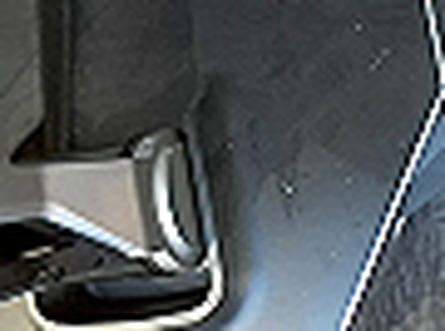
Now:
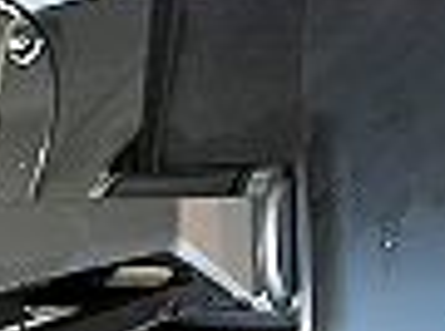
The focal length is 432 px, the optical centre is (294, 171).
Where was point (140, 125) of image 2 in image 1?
[42, 113]
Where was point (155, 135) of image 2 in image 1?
[61, 121]
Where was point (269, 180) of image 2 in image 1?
[157, 143]
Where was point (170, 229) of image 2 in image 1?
[40, 195]
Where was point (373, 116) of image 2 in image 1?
[259, 70]
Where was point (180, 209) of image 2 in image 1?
[47, 175]
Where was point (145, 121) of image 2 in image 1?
[47, 108]
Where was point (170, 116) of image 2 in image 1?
[74, 100]
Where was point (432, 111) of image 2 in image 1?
[312, 57]
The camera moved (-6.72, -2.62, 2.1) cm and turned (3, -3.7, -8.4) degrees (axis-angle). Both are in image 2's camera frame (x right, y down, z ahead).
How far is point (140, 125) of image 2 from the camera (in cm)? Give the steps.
Same point in image 1: (42, 113)
Lens distortion: small
With the camera's turn undone = (42, 113) rotated by (-3, 3.7, 8.4) degrees = (89, 105)
Disparity in x = 89 - 140 = -51 px
Pixels from centre = 89 - 294 = -205 px
Depth = (focal length * move right - pixels from centre * move ahead) / disparity = (432 * (-6.72) - (-205) * 2.1) / (-51) = (-2903.04 - (-430.5)) / (-51) = -2472.54 / (-51) = 48.5 cm
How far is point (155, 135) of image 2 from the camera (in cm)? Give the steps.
Same point in image 1: (61, 121)
Lens distortion: small
With the camera's turn undone = (61, 121) rotated by (-3, 3.7, 8.4) degrees = (105, 115)
Disparity in x = 105 - 155 = -50 px
Pixels from centre = 105 - 294 = -189 px
Depth = (focal length * move right - pixels from centre * move ahead) / disparity = (432 * (-6.72) - (-189) * 2.1) / (-50) = (-2903.04 - (-396.9)) / (-50) = -2506.14 / (-50) = 50.1 cm
